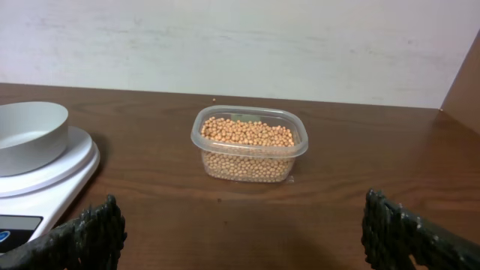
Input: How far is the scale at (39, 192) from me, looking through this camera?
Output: about 0.282m
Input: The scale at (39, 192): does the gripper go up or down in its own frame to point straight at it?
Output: down
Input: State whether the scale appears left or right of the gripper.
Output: left
